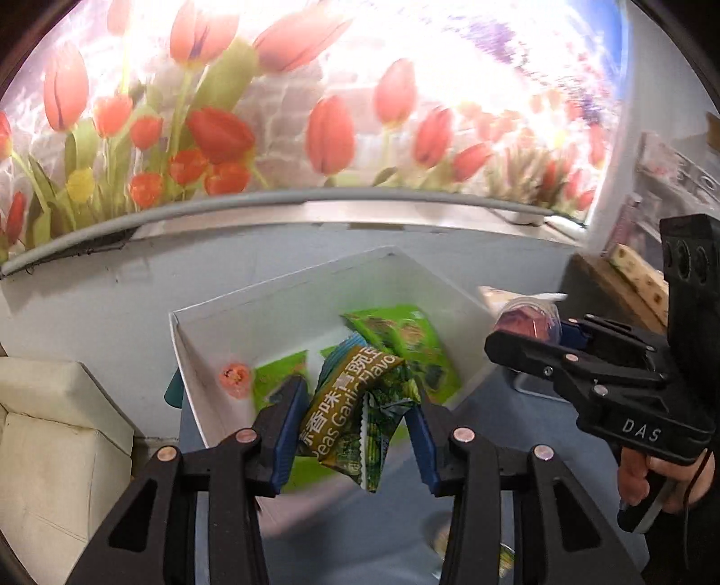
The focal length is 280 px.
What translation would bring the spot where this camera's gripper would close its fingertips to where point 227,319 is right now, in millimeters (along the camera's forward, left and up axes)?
(131, 131, 26)

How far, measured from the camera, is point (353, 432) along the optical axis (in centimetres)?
9.7

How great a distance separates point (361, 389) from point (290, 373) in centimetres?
22.0

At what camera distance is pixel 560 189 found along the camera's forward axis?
0.47m

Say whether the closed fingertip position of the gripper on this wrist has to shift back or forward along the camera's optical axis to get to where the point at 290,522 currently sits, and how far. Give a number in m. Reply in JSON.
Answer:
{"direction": "forward", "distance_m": 0.066}

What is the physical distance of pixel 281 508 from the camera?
8.06 inches

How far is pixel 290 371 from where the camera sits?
309 millimetres

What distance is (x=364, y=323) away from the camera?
13.97 inches

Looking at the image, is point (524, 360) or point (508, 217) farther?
point (508, 217)

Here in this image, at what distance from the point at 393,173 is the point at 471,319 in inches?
8.58

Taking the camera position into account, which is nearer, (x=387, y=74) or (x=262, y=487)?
(x=262, y=487)

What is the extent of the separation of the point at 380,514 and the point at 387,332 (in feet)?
0.66

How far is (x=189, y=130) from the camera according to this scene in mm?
216

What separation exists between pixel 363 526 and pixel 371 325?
230 mm

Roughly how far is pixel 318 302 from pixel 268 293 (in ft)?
0.24

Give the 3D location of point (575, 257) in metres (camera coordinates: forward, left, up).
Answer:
(0.543, -0.575, 0.139)

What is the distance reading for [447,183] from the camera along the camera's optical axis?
37.9cm

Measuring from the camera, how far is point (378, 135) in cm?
29.7

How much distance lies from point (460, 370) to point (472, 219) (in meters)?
0.31

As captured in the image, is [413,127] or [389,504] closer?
[389,504]

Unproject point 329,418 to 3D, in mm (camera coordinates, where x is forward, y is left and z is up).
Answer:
(96, 10, -40)

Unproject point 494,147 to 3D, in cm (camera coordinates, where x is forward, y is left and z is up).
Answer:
(34.9, -22.5, 26.4)

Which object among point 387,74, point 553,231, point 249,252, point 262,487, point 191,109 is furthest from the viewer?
point 553,231

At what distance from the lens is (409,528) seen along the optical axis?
0.20 metres

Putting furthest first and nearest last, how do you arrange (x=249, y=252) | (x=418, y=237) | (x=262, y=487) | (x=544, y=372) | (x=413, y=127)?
(x=418, y=237) > (x=249, y=252) > (x=413, y=127) > (x=544, y=372) > (x=262, y=487)

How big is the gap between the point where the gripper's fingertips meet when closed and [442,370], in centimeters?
21.9

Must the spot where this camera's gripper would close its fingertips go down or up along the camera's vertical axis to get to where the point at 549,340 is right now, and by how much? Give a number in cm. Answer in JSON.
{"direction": "up", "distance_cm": 1.8}
